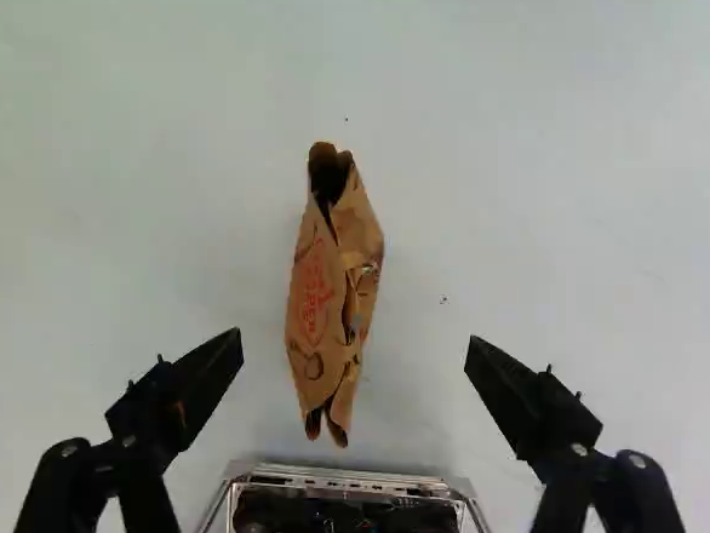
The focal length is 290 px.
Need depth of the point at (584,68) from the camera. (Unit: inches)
Estimated at 26.1 in.

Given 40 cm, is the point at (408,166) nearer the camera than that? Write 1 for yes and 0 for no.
0

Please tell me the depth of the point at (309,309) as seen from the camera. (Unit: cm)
Roughly 50.5 cm.

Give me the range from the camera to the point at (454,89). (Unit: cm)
Roughly 66.7 cm.

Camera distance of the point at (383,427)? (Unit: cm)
70.7 cm, roughly.

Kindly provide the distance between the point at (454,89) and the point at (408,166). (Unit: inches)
Somewhere around 7.9 in.

